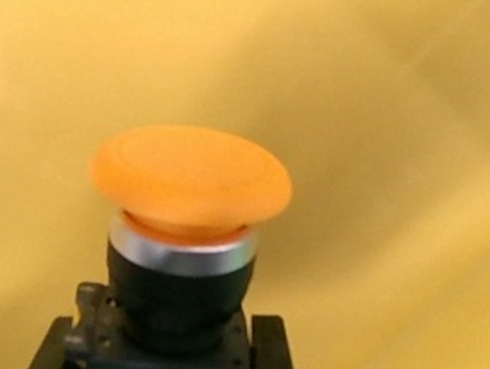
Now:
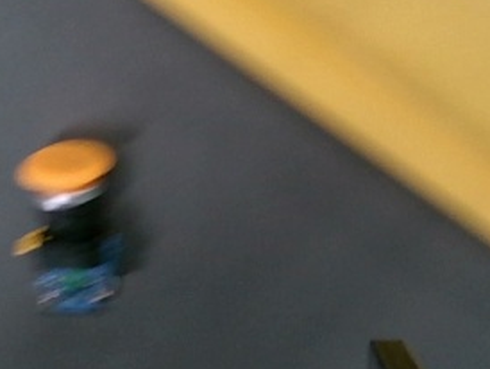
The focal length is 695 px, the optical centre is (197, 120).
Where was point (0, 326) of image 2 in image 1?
out of view
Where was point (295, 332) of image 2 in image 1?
out of view
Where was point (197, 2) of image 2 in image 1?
out of view
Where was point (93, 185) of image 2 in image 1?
out of view
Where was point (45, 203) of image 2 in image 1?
out of view
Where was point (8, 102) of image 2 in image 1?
out of view
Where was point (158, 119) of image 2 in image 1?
out of view
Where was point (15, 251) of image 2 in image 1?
out of view
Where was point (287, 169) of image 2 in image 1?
out of view
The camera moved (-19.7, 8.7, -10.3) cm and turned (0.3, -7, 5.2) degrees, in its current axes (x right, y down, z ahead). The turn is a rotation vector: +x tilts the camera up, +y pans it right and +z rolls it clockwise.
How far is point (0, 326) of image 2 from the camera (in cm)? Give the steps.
In image 1: out of view, so can't triangulate
Depth by eye ≈ 36.5 cm
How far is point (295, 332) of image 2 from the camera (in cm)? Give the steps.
In image 1: out of view, so can't triangulate
Depth by eye ≈ 36.1 cm
